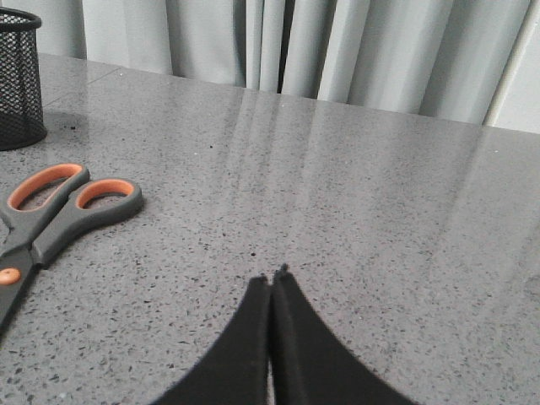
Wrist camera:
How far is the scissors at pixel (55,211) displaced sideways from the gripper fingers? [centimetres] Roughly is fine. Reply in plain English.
To line the gripper up with the scissors at pixel (55,211), it needs to move 13 cm left.

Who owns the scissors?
Can't tell from the photo

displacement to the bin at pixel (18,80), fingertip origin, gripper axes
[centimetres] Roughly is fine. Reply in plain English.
In the end effector's own frame, reaching the bin at pixel (18,80) takes a move of 20 cm left, 4 cm up and 24 cm forward.

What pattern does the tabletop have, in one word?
Speckled

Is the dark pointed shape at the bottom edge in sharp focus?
No, it's blurry

